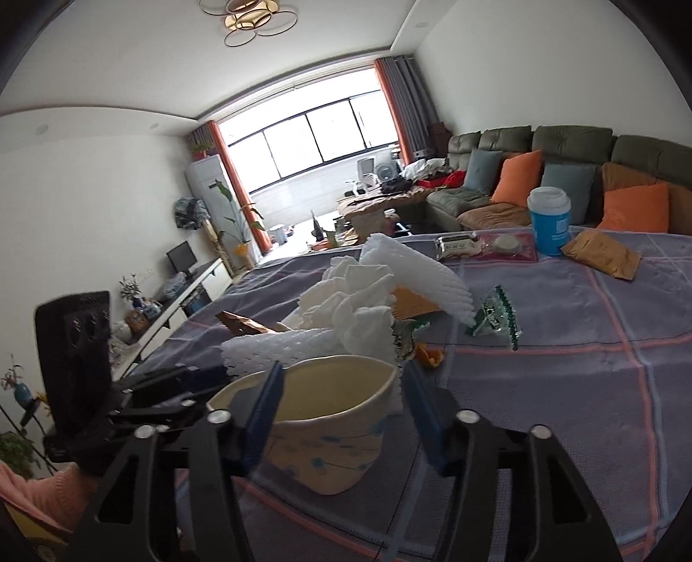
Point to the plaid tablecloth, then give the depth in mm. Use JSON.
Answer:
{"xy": [562, 368], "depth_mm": 135}

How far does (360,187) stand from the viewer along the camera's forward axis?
3703 mm

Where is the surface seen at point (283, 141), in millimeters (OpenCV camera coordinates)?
(-1091, -2942, 4296)

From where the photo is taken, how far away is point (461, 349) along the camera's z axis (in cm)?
19.5

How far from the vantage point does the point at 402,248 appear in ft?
0.751

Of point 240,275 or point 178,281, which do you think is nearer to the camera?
point 178,281

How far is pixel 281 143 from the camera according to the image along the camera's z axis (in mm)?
4318

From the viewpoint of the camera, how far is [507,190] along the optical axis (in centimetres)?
139.8

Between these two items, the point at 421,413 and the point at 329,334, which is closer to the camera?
the point at 421,413

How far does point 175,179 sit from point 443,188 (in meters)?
3.229

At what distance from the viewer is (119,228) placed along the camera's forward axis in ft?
5.803

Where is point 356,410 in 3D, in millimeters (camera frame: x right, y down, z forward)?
(6, 47, 104)

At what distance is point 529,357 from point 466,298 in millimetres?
79

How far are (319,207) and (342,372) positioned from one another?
16.242 ft

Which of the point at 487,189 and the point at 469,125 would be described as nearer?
the point at 487,189

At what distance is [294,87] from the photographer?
2875mm

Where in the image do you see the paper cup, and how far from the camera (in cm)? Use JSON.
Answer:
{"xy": [320, 428], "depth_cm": 10.1}

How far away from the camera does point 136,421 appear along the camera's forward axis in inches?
4.20

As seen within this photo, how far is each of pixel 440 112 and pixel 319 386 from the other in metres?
3.869
